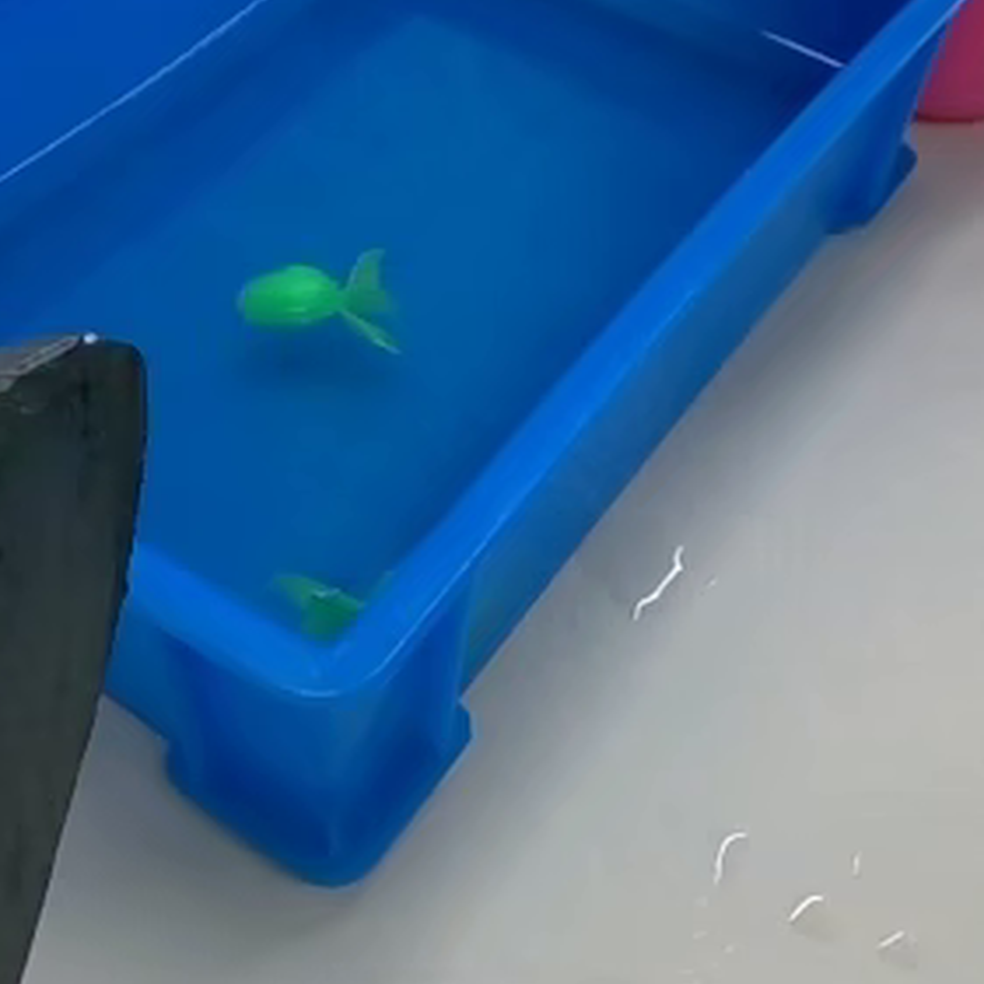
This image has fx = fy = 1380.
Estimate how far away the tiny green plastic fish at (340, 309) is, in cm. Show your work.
Physical size ≈ 2.7 cm
Opposite edges: (264, 325), (387, 300)
Size in pixels = sqrt((387 - 264)^2 + (325 - 300)^2) = 126 px
Distance from the camera = focal length * physical size / size in pixels = 1380 * 2.7 / 126 = 29.6 cm
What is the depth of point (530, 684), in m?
0.241
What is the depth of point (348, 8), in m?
0.369
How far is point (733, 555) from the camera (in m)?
0.266
